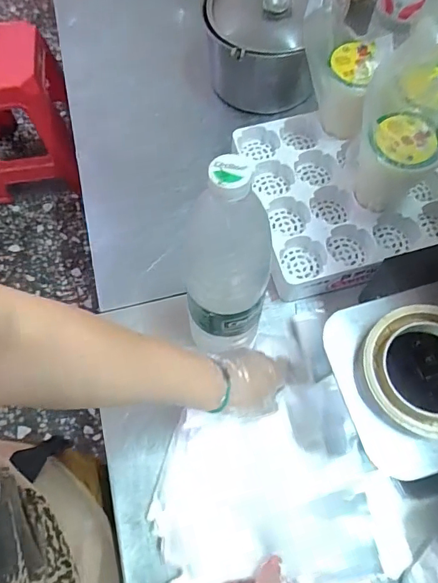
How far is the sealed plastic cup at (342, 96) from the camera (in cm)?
60.9
